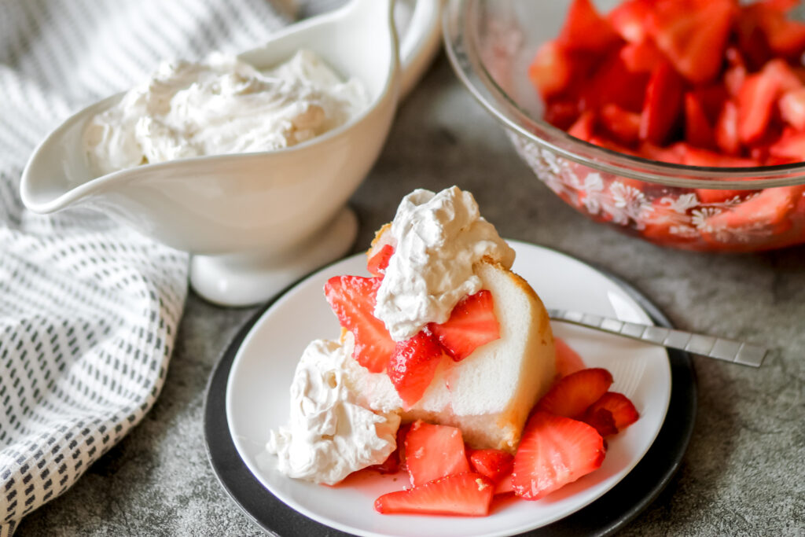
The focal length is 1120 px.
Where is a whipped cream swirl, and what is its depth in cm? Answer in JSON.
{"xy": [222, 110], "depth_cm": 45.6}
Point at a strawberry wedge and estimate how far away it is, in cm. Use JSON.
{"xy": [442, 497], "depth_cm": 38.3}
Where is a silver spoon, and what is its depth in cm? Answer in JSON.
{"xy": [669, 337], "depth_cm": 42.0}
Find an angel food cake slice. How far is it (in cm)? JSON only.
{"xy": [425, 341], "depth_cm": 39.2}
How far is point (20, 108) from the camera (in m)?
0.598
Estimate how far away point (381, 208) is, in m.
0.549
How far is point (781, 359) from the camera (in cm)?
44.8
